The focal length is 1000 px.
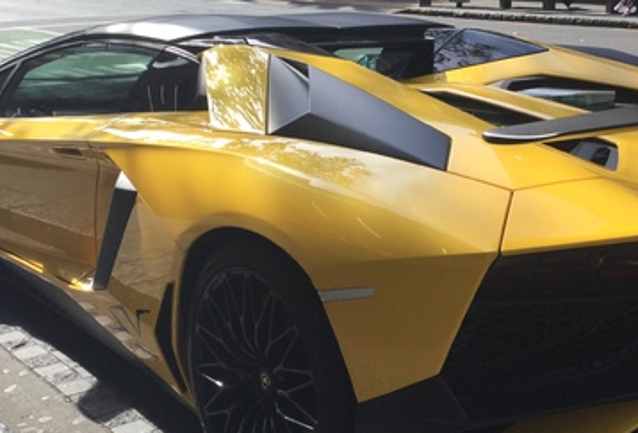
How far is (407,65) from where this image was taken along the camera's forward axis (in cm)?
387

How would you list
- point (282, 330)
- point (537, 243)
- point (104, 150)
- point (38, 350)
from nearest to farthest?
point (537, 243), point (282, 330), point (104, 150), point (38, 350)

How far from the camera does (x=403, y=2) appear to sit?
28.6 metres

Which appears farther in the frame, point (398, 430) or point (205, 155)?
point (205, 155)

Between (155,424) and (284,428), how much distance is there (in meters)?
0.99

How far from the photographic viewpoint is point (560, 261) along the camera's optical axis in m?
2.09

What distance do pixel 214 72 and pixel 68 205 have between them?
85 cm

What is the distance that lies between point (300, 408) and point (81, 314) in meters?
1.39

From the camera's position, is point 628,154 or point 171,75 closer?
point 628,154

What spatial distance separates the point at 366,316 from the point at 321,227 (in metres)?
0.25

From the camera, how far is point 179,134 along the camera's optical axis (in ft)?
10.1

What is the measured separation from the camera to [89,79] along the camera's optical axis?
14.5 feet

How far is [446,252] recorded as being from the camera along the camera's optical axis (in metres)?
2.13

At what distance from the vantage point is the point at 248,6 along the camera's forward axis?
90.7 ft

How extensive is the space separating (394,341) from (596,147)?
0.93 m

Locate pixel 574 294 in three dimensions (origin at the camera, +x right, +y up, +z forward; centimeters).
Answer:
(56, -17, 214)

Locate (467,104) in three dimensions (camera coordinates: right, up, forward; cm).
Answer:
(50, 38, 332)

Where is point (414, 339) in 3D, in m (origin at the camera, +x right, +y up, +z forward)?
(0.21, -0.27, 2.19)

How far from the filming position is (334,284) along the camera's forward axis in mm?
2350

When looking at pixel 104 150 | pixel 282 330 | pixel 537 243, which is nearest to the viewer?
pixel 537 243

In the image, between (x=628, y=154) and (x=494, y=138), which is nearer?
(x=494, y=138)

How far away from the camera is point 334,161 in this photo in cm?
254

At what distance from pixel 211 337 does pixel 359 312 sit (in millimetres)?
691
